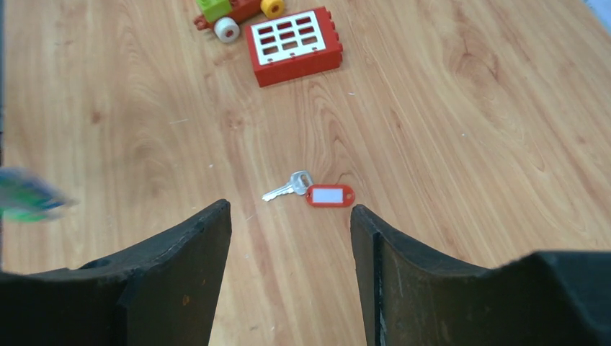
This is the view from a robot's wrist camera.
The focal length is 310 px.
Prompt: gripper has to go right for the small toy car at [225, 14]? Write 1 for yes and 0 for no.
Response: 0

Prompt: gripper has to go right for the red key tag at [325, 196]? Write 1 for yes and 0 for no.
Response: 1

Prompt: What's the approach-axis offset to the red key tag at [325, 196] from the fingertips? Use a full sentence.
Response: The remaining forward travel before the fingers are even with the red key tag at [325, 196] is 9.7 centimeters.

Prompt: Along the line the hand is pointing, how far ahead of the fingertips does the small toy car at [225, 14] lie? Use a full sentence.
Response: For the fingertips to be even with the small toy car at [225, 14], the arm must advance 29.3 centimeters.

